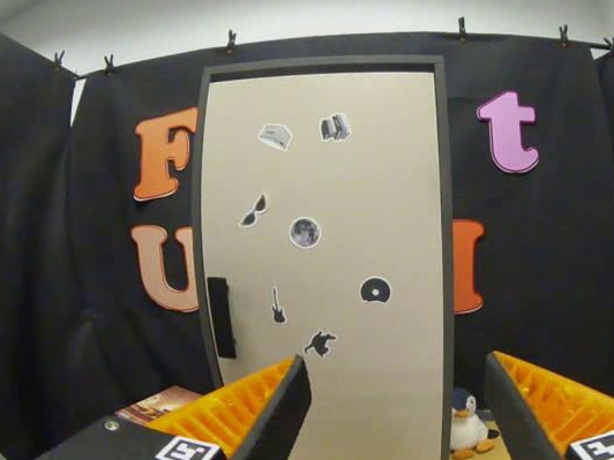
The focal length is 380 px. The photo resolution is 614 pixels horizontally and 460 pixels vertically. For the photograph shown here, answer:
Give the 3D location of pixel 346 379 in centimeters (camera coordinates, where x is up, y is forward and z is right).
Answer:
(-25.1, 51.2, 4.6)

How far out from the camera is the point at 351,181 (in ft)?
1.645

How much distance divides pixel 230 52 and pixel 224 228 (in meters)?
0.902

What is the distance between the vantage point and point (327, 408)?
0.521 m

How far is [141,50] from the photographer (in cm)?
146.2

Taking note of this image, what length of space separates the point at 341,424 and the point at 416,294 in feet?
0.898

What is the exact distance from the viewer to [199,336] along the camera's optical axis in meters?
1.088

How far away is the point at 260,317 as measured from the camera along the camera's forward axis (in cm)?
53.1

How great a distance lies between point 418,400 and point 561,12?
1862 millimetres

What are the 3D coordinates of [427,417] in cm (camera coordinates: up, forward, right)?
(-33.5, 49.2, 16.2)

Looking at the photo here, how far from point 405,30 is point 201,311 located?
1.132 metres

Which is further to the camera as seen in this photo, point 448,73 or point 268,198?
point 448,73

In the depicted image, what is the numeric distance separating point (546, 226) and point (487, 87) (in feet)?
1.648

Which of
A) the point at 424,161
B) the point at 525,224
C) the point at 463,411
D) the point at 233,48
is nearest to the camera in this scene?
the point at 424,161

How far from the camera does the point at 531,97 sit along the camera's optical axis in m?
0.903

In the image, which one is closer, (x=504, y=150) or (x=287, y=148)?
(x=287, y=148)

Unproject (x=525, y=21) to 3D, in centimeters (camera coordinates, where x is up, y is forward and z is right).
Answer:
(105.0, 119.4, 89.1)

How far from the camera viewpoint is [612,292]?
83.6 cm

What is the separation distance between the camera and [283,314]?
0.524m

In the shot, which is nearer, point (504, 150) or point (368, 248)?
point (368, 248)

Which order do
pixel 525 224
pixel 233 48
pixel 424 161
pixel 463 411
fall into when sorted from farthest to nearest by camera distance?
1. pixel 233 48
2. pixel 525 224
3. pixel 463 411
4. pixel 424 161

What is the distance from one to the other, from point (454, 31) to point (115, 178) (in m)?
1.261

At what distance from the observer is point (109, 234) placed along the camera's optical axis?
3.861 ft
